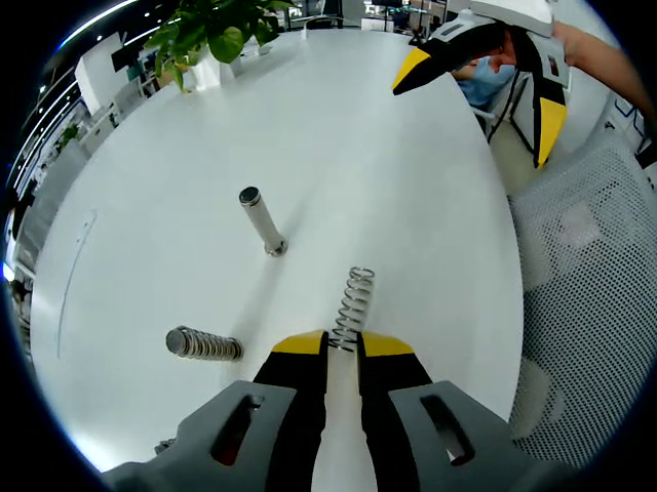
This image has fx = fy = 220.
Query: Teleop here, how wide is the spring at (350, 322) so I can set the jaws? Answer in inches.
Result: Looks like 0.6 inches.
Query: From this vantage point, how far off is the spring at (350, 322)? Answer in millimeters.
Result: The spring at (350, 322) sits about 123 millimeters away.
